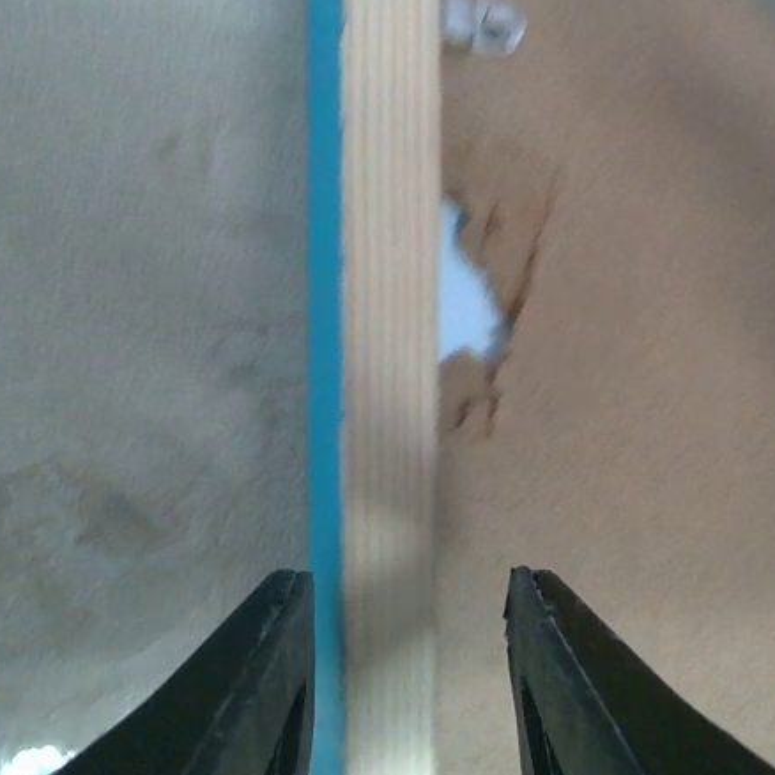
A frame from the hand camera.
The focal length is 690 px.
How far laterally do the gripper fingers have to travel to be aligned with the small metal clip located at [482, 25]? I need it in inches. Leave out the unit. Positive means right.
0.4

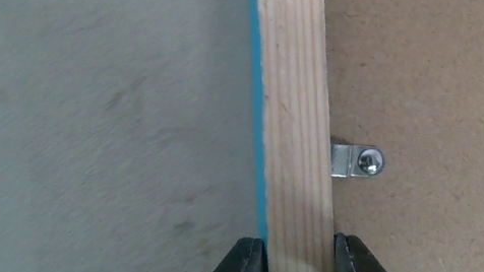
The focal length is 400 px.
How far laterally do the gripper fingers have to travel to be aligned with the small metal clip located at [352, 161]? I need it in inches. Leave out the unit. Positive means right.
0.5

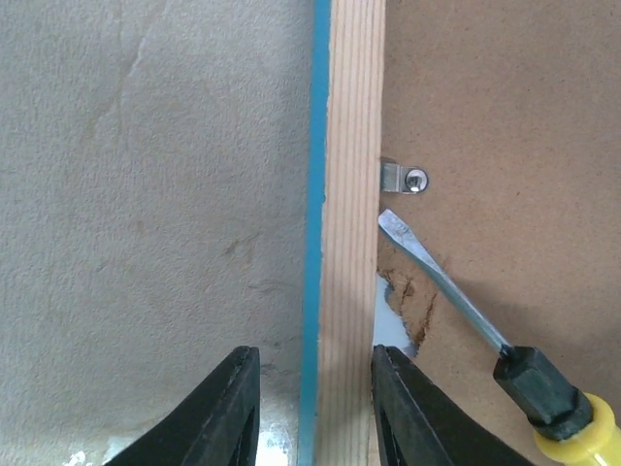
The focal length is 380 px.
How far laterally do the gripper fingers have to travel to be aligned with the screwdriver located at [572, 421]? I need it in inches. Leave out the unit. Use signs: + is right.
2.3

